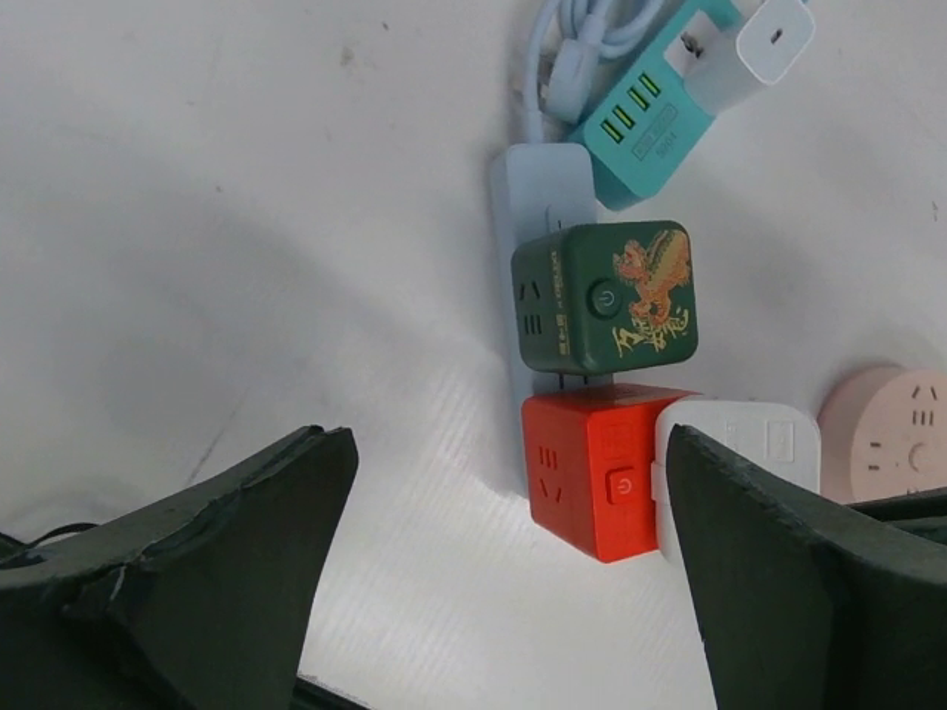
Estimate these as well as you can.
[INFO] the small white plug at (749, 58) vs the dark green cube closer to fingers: The dark green cube.
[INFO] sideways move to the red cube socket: 3.2 cm to the right.
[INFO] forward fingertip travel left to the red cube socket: 6.0 cm.
